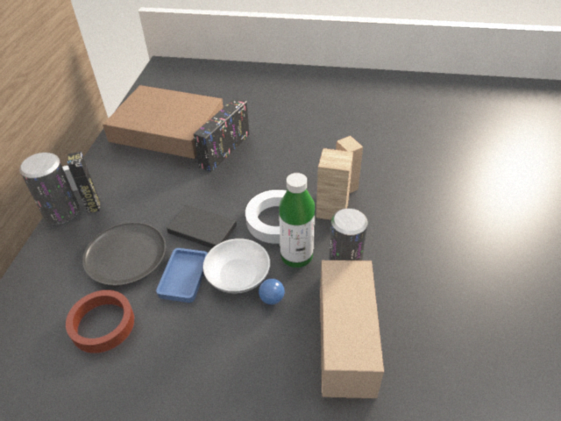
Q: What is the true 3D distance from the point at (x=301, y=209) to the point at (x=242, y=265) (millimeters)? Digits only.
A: 163
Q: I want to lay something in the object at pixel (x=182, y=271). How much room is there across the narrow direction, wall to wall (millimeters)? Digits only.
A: 54
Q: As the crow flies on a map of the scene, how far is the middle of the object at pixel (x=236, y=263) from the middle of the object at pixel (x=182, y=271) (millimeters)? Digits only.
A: 90
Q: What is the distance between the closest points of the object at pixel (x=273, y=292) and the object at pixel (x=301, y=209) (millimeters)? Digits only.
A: 52
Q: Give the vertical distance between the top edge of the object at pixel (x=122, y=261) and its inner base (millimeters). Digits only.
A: 9
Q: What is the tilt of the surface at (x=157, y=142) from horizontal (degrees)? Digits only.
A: 90
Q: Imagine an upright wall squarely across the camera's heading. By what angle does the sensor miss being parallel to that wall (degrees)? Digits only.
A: 45
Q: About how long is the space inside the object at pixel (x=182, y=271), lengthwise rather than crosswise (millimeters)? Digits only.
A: 89
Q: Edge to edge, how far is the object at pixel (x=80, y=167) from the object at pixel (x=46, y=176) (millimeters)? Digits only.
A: 14
